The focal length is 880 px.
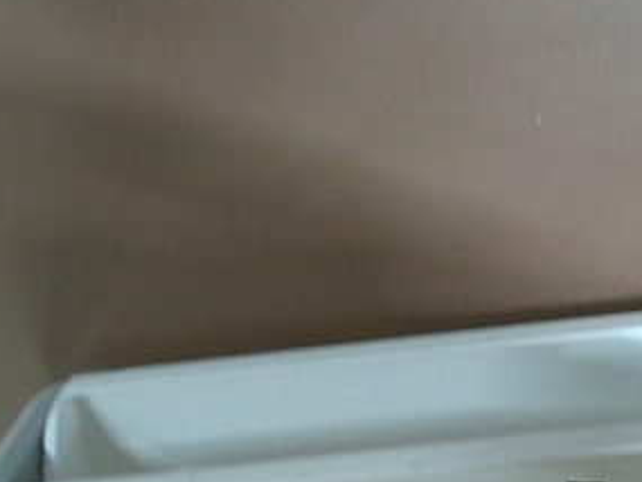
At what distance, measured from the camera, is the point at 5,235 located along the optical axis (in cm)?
34.5

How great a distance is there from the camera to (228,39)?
0.998 feet

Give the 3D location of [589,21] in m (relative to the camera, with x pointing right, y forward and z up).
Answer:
(0.093, 0.292, 0.076)

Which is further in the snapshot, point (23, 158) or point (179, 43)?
point (23, 158)

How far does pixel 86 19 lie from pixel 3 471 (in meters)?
0.164

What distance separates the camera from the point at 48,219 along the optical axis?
0.340 meters

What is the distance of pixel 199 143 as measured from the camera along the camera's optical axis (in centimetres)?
32.2

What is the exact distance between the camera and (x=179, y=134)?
321 millimetres

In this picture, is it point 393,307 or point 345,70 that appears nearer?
point 345,70

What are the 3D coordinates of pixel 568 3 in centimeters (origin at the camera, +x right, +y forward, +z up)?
(8.5, 29.0, 8.1)

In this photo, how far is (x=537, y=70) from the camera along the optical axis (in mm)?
301

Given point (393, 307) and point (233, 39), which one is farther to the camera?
point (393, 307)

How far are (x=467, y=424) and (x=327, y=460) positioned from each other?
70mm

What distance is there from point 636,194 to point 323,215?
4.62 inches

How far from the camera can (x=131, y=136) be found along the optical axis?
1.059 feet

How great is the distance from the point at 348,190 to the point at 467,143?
4.8cm

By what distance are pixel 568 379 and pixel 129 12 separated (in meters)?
0.207

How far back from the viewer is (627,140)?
12.20 inches

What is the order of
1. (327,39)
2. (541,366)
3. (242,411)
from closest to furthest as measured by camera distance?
1. (327,39)
2. (541,366)
3. (242,411)

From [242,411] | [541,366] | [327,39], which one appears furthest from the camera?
[242,411]

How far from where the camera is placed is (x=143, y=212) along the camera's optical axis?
33.6 cm

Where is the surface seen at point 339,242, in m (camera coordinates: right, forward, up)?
(0.007, 0.336, 0.000)

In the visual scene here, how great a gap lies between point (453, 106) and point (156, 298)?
0.458ft
